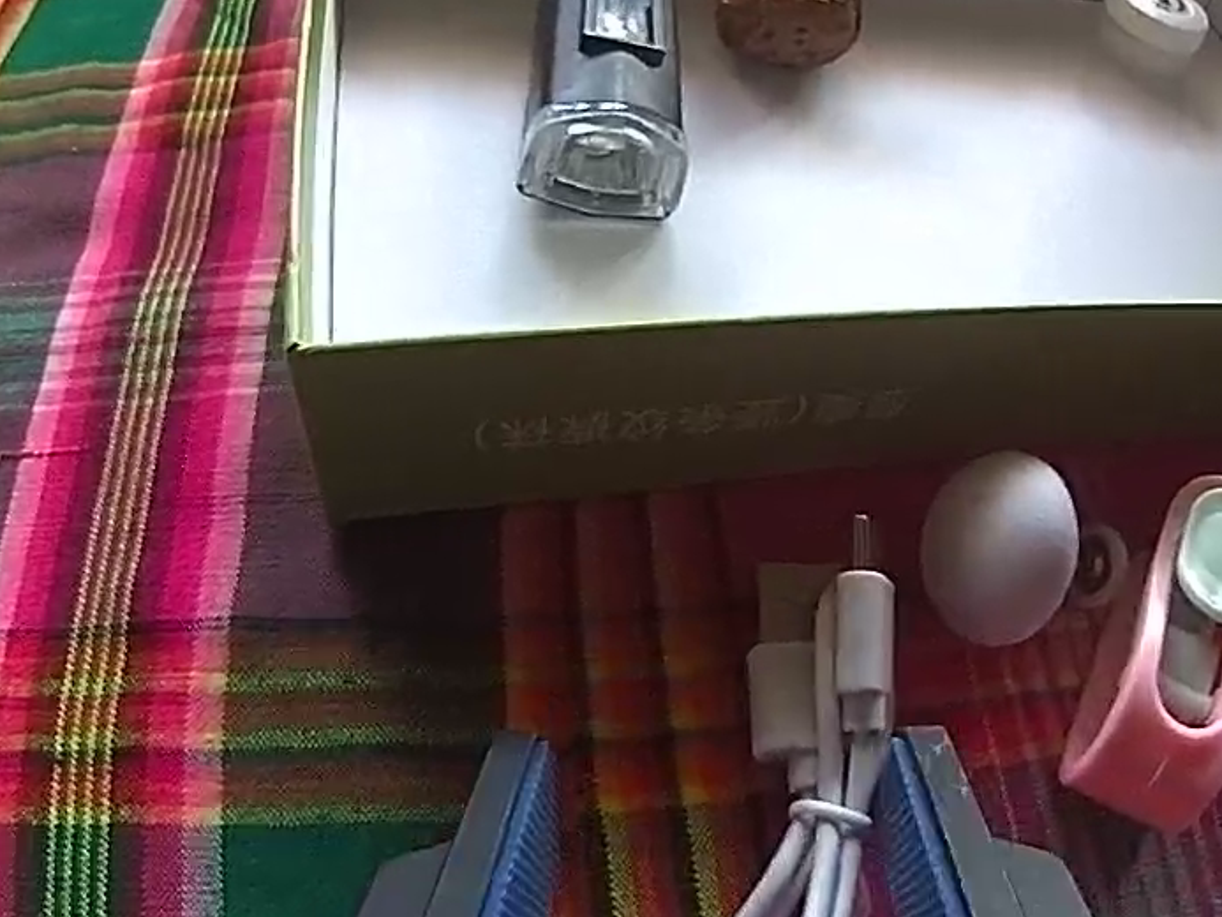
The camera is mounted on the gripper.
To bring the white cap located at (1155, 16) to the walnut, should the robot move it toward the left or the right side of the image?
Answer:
left
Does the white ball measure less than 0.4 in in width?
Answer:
nope
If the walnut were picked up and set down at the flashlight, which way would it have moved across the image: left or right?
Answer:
left
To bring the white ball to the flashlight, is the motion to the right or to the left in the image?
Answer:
left
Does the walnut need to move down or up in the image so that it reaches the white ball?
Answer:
down
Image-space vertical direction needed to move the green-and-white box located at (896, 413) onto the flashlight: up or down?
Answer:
up
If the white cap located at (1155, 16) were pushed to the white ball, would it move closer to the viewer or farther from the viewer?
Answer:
closer
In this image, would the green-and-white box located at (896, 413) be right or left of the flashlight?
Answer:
right
